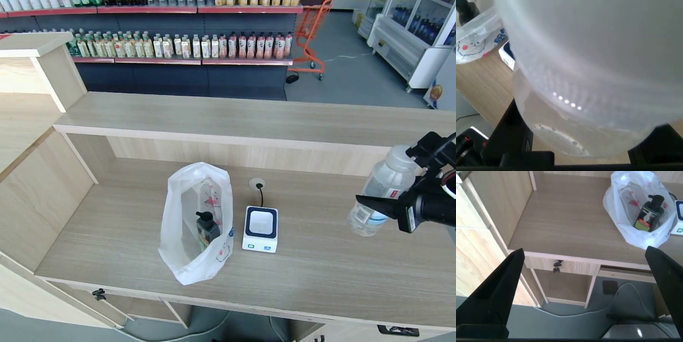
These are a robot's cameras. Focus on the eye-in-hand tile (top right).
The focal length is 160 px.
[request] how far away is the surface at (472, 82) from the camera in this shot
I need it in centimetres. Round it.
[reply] I'd estimate 38cm.
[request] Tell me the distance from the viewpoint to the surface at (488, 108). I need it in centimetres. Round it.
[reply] Its depth is about 37cm.
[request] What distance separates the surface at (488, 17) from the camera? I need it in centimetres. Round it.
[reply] 35cm, roughly.
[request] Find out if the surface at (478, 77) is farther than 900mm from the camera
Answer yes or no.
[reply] no
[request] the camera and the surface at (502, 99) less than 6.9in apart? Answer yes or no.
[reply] no
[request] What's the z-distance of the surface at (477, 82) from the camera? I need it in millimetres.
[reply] Somewhere near 386mm.
